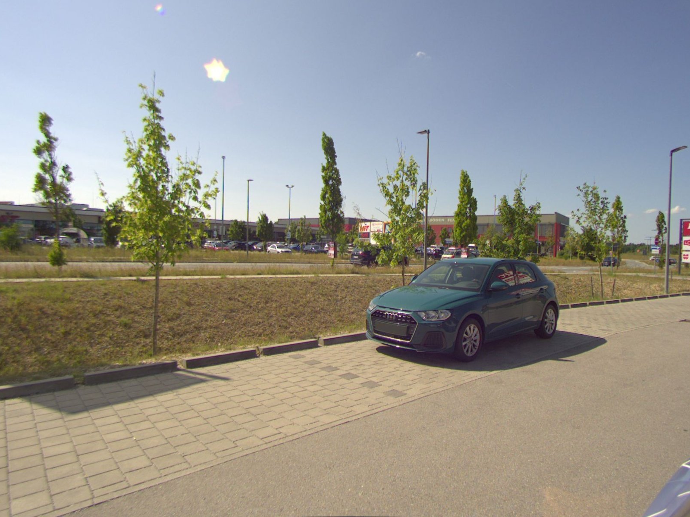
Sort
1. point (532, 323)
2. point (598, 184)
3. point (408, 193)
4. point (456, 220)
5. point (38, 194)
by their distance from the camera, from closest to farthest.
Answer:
point (532, 323), point (408, 193), point (38, 194), point (598, 184), point (456, 220)

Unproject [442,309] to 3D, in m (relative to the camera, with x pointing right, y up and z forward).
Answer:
(1.36, -0.68, 5.95)

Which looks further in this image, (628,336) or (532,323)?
(628,336)

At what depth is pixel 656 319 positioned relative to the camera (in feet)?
33.1

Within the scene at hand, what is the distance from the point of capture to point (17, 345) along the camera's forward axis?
30.7 feet

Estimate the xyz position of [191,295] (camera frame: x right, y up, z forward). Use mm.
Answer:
(-4735, -1092, 13343)

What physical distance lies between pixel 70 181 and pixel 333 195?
38.4 feet

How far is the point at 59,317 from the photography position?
10383mm

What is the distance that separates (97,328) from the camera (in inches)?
417

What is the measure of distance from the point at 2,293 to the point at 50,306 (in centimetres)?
113

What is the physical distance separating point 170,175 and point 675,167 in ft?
64.3

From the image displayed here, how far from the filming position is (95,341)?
10232 mm

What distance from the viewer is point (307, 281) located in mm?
16786

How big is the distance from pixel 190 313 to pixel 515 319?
30.0 feet

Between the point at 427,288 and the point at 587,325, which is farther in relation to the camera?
the point at 587,325

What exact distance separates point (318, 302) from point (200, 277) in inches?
165

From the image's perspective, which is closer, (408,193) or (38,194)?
(408,193)

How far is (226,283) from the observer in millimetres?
14704

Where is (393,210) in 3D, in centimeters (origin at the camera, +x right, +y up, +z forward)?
(161, 155, 1409)

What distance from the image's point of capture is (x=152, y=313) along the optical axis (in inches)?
462

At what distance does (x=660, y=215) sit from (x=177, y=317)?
172ft

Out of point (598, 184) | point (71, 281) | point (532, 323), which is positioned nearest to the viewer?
point (532, 323)

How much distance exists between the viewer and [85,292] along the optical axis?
459 inches
